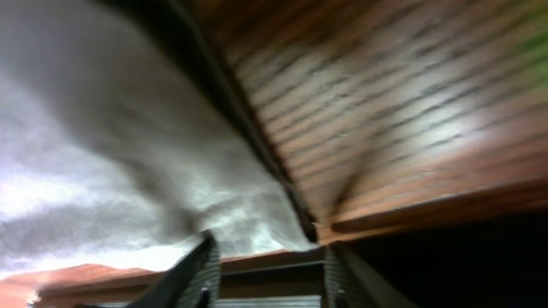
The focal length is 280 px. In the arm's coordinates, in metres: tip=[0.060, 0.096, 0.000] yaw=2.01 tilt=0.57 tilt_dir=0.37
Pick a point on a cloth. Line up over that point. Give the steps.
Cloth: pixel (132, 171)
Spot straight below the gripper: (271, 245)
Offset right in the picture ≈ -0.033 m
Offset up in the picture ≈ 0.040 m
Picture right, in the arm's axes = (cos(yaw), sin(yaw)) = (cos(2.01), sin(2.01)) = (-0.425, 0.905)
Picture up, in the arm's axes = (-sin(yaw), cos(yaw)) = (-0.905, -0.425)
Move = offset right · picture right + offset up · picture up = -0.033 · (-0.425, 0.905) + 0.040 · (-0.905, -0.425) = (-0.022, -0.047) m
New position = tip + move = (0.060, 0.096) + (-0.022, -0.047) = (0.038, 0.049) m
Distance to move = √((-0.022)² + (-0.047)²) = 0.052 m
Lined up before moving (within 0.02 m)? 0.052 ≥ 0.02, so no
